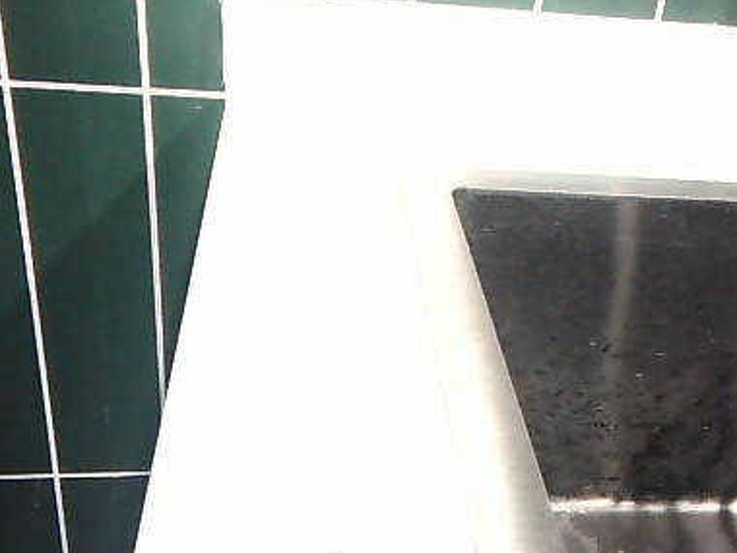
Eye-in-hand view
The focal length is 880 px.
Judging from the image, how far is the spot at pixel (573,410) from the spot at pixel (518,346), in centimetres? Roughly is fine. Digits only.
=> 6
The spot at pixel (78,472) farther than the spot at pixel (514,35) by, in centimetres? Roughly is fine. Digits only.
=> 16
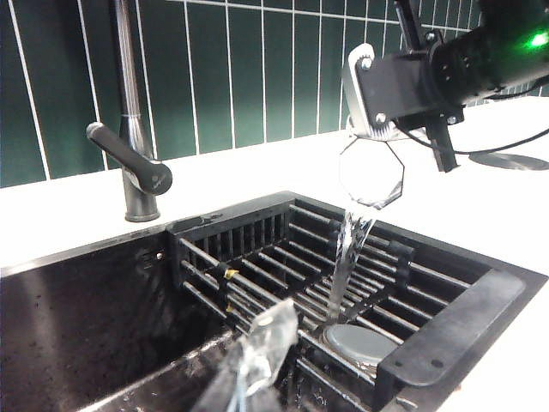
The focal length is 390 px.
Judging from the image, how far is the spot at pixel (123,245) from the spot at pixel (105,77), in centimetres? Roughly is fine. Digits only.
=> 25
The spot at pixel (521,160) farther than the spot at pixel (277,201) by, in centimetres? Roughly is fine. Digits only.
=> 26
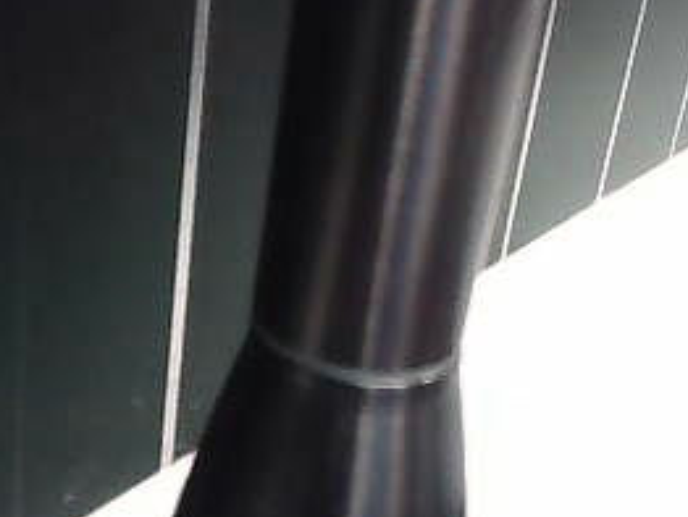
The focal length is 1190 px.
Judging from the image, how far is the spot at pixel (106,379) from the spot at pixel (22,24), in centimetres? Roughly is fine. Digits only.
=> 7
